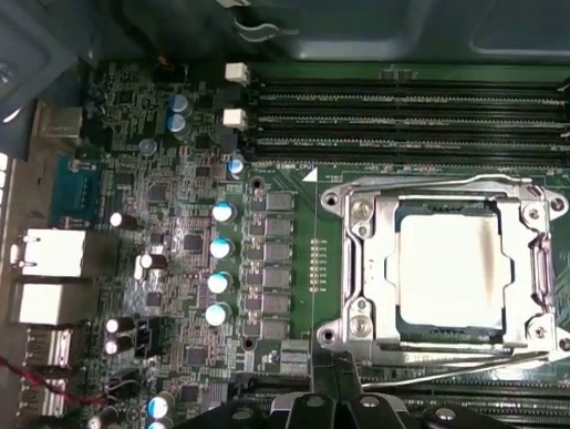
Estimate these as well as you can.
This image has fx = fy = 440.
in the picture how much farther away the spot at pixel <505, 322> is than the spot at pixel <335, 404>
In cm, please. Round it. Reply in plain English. by 6 centimeters
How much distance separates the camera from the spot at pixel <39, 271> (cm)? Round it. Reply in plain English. Somewhere near 16 centimeters.
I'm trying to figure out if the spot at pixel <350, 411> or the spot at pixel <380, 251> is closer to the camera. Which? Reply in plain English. It looks like the spot at pixel <350, 411> is nearer.
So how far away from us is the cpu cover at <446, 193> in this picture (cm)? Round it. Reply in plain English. Roughly 18 centimeters from the viewpoint.
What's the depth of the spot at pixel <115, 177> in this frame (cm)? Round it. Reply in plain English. Roughly 20 centimeters.
